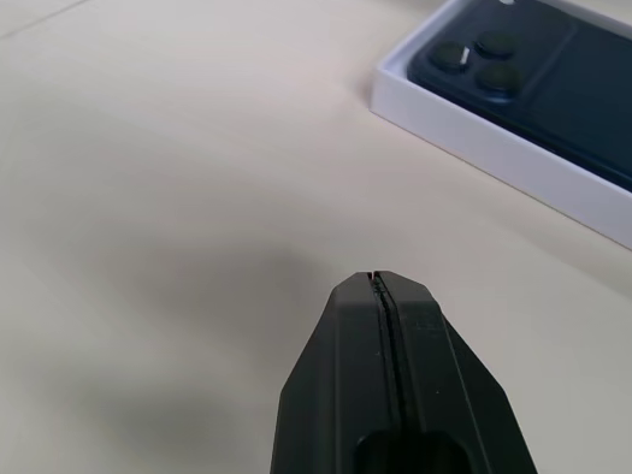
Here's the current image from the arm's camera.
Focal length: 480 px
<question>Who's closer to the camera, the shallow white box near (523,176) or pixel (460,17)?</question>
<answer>Pretty sure it's the shallow white box near (523,176).</answer>
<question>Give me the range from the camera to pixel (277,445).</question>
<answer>Pixel (277,445) sits about 2.4 in away.</answer>
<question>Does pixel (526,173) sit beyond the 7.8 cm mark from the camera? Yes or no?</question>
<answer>yes</answer>
